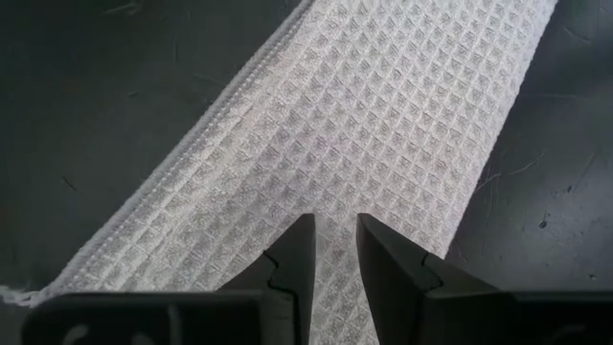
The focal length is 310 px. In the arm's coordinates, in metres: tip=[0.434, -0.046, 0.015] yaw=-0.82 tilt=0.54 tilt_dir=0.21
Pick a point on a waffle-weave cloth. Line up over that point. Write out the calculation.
Waffle-weave cloth: at (364, 125)
Where the gripper would land: (332, 228)
Gap right in the picture ≈ 0.013 m
Gap up in the picture ≈ 0.040 m
Picture right, in the arm's axes = (cos(yaw), sin(yaw)) = (cos(-0.82), sin(-0.82)) = (0.682, -0.731)
Picture up, in the arm's axes = (-sin(yaw), cos(yaw)) = (0.731, 0.682)
Move = gap right × picture right + gap up × picture up = 0.013 × (0.682, -0.731) + 0.040 × (0.731, 0.682) = (0.038, 0.018) m
New position = tip + move = (0.434, -0.046) + (0.038, 0.018) = (0.472, -0.028) m
Length of the move = √(0.038² + 0.018²) = 0.042 m
Lined up before moving (within 0.02 m)? 0.042 ≥ 0.02, so no
